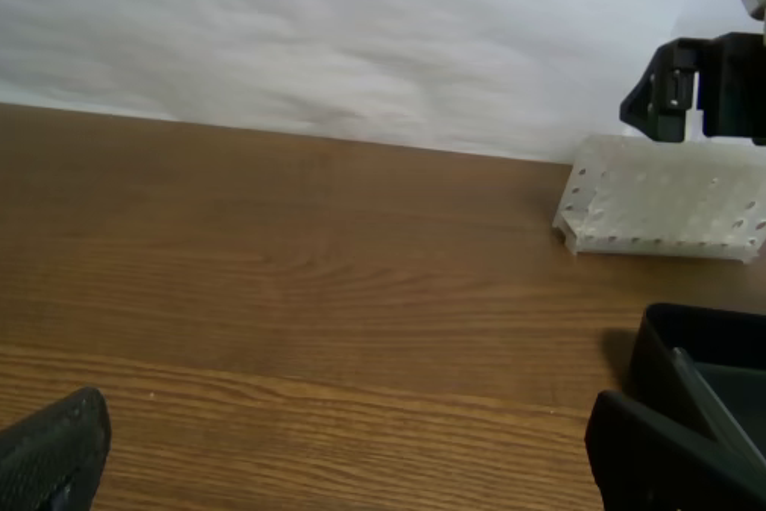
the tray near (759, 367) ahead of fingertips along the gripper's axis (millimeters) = 195
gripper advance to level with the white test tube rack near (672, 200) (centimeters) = 33.1
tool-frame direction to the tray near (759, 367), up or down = down
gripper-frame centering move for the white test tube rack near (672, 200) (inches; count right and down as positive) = (10.8, 3.3)
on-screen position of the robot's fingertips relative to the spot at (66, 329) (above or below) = below
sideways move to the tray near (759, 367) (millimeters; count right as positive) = 277
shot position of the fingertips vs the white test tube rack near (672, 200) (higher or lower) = lower
